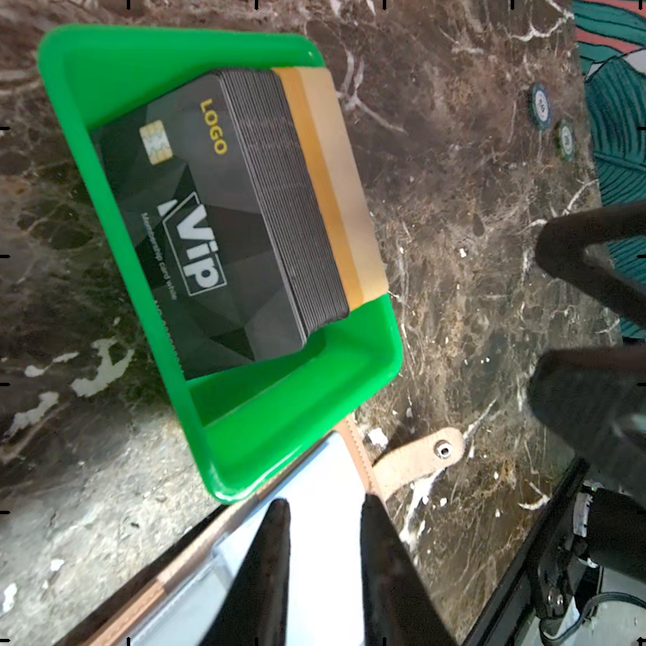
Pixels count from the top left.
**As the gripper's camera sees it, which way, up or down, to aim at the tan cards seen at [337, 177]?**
It's up.

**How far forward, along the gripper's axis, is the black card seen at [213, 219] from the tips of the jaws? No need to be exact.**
Approximately 61 mm.

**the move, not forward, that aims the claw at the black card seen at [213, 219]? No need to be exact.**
Roughly 34 mm to the left and 54 mm up.

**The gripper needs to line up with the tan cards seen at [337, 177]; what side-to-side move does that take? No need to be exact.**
It's 8 mm to the right.

